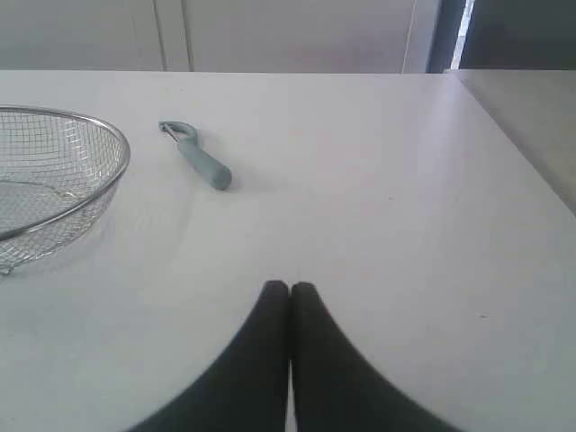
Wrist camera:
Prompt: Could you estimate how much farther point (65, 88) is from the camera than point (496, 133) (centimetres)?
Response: 12.0

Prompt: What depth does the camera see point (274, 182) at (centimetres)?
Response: 45.4

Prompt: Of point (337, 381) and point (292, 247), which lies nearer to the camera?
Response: point (337, 381)

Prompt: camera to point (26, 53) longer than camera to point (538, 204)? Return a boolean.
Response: true

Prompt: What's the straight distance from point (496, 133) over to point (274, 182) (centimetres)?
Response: 28.6

